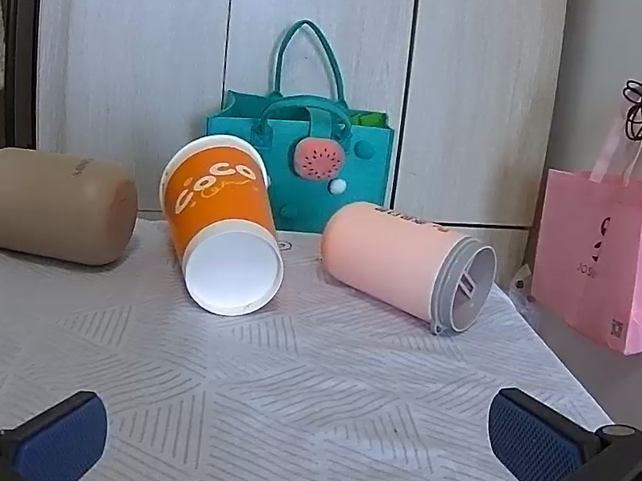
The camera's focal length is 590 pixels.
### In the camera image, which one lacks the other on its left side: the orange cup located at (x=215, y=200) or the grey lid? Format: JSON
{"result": "the orange cup"}

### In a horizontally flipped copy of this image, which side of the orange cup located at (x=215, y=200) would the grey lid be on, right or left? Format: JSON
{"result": "left"}

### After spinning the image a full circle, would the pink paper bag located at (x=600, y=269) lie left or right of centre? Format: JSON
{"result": "right"}

